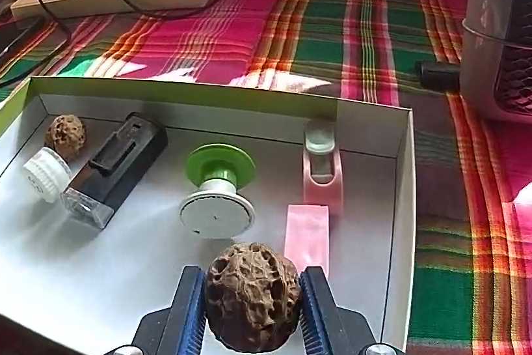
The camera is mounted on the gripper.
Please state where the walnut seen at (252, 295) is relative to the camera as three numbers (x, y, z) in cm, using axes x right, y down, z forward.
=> (0.1, 3.1, 10.3)
